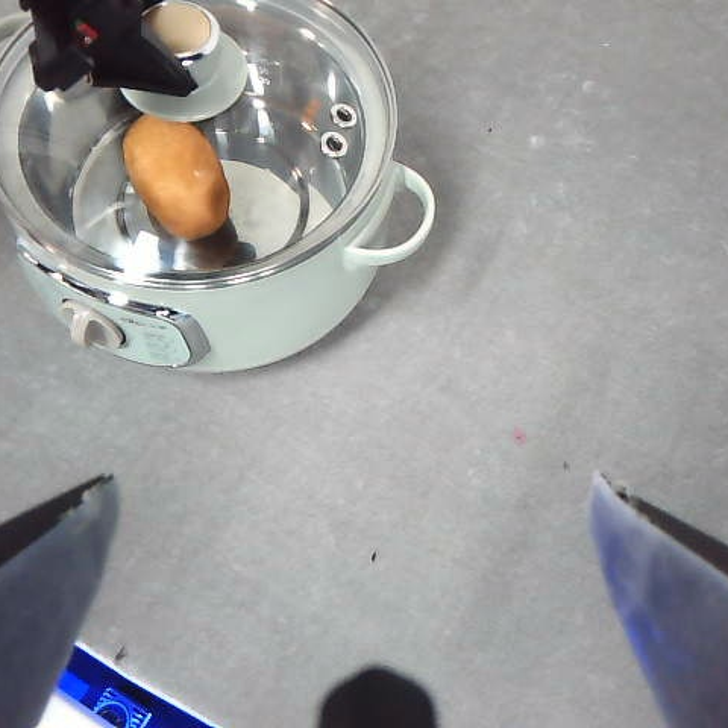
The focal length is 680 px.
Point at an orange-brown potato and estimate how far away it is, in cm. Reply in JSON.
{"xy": [175, 175], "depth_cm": 42.3}
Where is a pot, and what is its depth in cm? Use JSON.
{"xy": [266, 311], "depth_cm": 40.2}
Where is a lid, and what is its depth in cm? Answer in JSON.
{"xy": [311, 76], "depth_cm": 45.0}
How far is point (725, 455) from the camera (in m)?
0.492
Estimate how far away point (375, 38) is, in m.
0.625
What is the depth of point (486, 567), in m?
0.450
